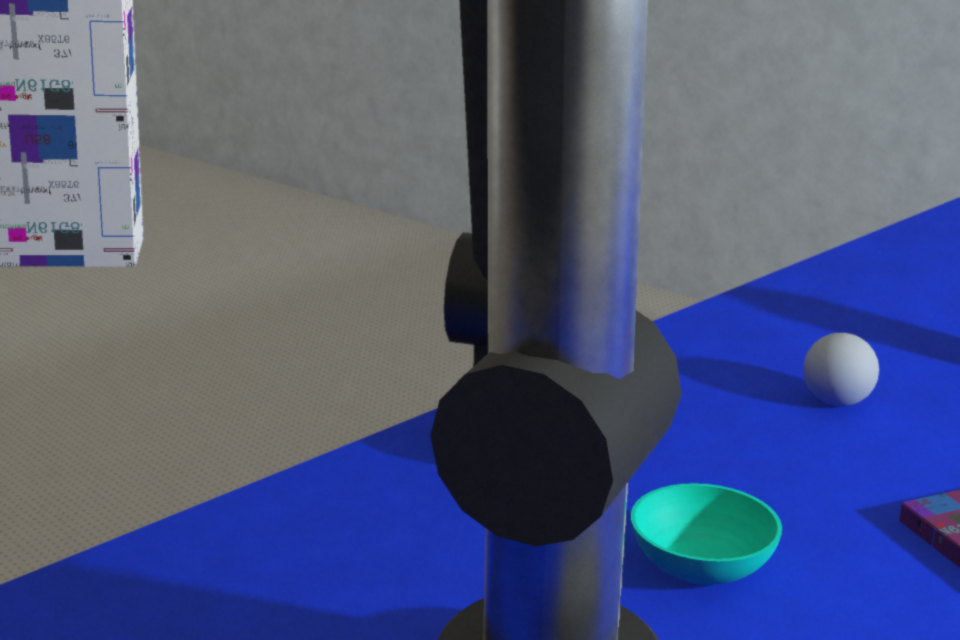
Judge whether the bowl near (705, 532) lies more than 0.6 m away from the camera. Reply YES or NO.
YES
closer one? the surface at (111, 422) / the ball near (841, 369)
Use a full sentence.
Between the surface at (111, 422) and the ball near (841, 369), the one that comes first in depth is the ball near (841, 369).
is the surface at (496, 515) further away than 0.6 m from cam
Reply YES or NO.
YES
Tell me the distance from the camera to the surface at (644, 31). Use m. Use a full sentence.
The z-distance from the camera to the surface at (644, 31) is 0.73 m.
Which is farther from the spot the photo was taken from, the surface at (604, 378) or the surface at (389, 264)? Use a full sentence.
Comparing how far the surface at (604, 378) and the surface at (389, 264) are from the camera, the farther is the surface at (389, 264).
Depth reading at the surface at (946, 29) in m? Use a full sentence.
The range from the camera to the surface at (946, 29) is 3.22 m.
